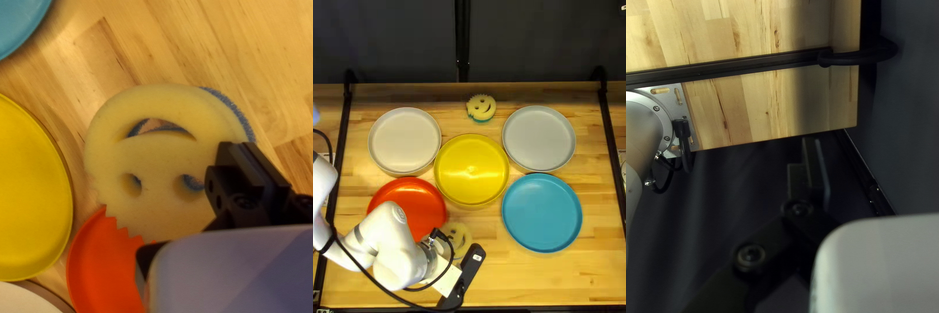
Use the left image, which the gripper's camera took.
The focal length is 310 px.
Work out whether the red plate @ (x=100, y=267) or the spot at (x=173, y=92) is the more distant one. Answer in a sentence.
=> Comparing the red plate @ (x=100, y=267) with the spot at (x=173, y=92), the object at greater depth is the red plate @ (x=100, y=267).
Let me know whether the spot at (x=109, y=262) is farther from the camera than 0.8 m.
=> no
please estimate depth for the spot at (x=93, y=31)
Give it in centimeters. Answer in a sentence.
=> The estimated depth of the spot at (x=93, y=31) from the camera is 27.4 cm.
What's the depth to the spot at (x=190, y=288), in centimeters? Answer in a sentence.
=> The range from the camera to the spot at (x=190, y=288) is 6.8 cm.
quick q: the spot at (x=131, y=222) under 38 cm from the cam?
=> yes
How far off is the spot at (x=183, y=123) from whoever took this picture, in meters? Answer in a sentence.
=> The camera is separated from the spot at (x=183, y=123) by 0.160 m.
